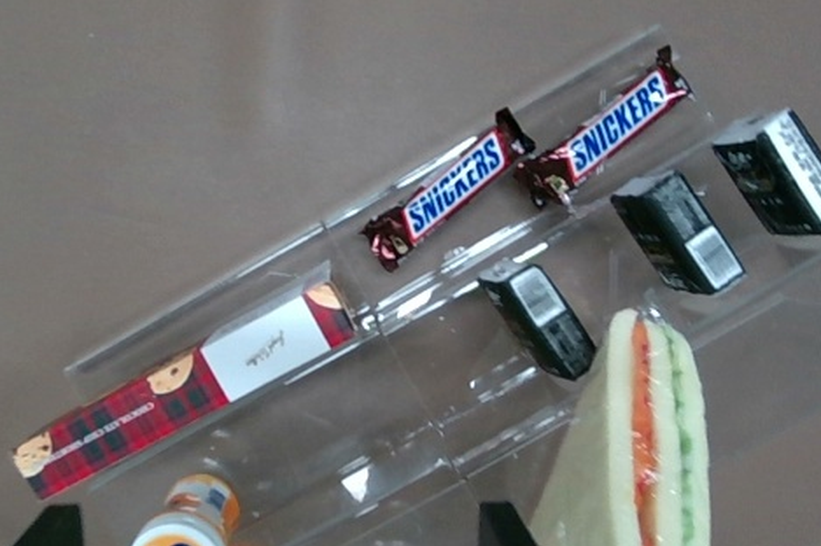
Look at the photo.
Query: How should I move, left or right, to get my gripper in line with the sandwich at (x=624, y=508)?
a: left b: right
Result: b
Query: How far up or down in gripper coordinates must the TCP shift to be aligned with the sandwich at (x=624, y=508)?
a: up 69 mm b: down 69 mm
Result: b
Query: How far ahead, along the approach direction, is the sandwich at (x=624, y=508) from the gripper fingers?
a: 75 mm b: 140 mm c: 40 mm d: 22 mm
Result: b
